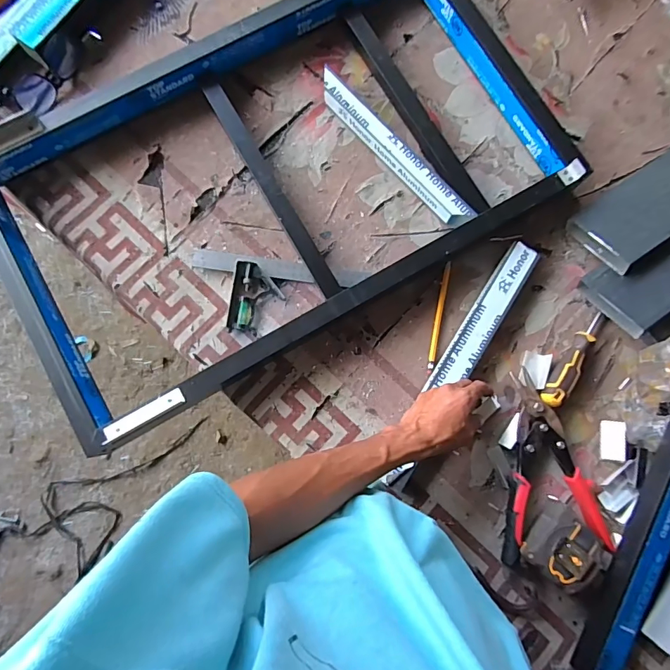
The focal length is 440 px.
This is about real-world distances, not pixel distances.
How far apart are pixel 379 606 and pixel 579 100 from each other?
71.8 centimetres

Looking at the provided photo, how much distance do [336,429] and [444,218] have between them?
12.62 inches

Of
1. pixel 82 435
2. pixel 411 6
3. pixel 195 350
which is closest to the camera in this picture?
pixel 82 435

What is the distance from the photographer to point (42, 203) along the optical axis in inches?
24.63

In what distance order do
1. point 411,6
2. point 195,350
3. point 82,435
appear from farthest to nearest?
point 411,6
point 195,350
point 82,435

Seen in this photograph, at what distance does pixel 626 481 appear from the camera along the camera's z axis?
1.847 feet

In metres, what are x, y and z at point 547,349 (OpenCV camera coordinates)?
(0.285, 0.019, 0.593)

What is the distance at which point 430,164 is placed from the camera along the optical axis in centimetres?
62.6

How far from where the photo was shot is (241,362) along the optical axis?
0.544 metres

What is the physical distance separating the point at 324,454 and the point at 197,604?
216mm

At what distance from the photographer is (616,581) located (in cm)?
51.9

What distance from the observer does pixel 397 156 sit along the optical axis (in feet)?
1.984

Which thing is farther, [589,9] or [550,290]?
[589,9]

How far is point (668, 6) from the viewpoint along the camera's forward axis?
66.7 centimetres

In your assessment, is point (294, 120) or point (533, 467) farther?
point (294, 120)

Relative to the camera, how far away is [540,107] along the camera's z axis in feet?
1.961

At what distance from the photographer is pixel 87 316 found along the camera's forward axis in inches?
52.77

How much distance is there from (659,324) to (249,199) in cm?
56.1

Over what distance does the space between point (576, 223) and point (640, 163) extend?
14.5 cm

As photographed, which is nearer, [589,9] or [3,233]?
[3,233]

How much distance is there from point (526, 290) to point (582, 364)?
0.121 m

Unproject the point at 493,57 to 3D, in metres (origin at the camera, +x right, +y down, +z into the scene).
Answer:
(0.222, -0.387, 0.616)

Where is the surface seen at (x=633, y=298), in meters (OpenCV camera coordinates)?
(0.378, -0.046, 0.557)
